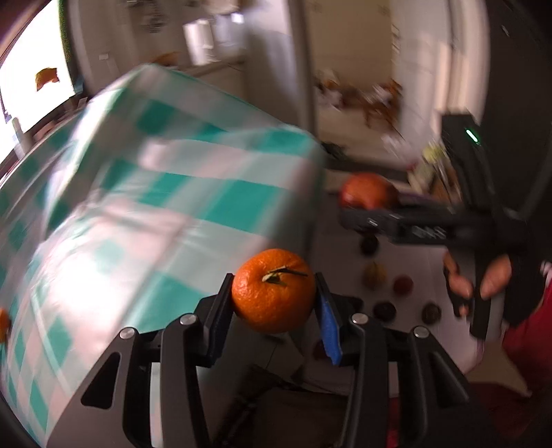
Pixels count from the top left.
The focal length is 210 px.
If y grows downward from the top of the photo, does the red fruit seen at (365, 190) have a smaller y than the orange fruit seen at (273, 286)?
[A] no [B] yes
B
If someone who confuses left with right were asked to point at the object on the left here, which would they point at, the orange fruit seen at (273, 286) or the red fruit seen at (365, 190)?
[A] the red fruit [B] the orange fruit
A
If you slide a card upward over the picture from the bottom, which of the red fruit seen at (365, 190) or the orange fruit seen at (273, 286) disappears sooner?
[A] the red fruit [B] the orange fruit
B
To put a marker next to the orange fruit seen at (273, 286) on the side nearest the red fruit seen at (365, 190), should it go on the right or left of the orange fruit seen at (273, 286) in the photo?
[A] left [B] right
B
